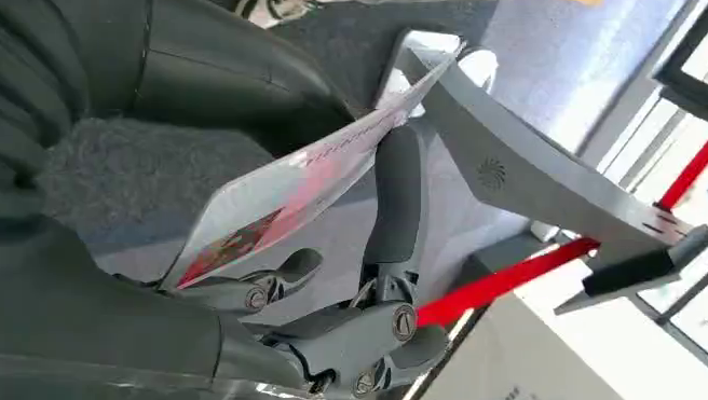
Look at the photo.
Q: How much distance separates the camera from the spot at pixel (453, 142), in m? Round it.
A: 1.44
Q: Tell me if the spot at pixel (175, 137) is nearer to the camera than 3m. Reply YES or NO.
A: YES
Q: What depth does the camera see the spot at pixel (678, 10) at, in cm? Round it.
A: 275
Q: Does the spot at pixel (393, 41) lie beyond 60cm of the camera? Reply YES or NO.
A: YES
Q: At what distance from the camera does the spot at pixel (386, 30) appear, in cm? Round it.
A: 146
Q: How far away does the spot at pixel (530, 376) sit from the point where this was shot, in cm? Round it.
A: 302
